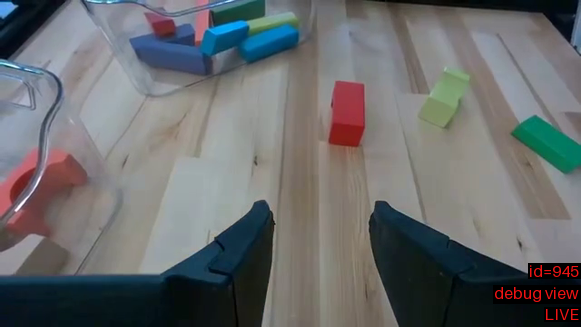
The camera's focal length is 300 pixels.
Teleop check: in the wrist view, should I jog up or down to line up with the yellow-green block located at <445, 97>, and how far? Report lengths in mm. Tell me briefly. Approximately 19 millimetres up.
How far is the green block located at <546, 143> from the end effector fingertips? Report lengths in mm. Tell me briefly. Around 299 millimetres, I'd say.
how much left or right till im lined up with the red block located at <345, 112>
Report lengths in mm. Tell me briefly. I'd say 38 millimetres to the right.
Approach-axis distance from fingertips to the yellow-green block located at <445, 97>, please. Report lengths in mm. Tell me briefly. That'd be 210 millimetres.
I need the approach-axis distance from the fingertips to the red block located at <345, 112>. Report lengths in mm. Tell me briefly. 178 millimetres in the pointing direction.
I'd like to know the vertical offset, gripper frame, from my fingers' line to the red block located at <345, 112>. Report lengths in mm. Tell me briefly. It's 9 millimetres up.
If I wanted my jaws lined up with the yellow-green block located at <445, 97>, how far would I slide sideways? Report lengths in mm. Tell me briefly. 145 millimetres to the right, approximately.
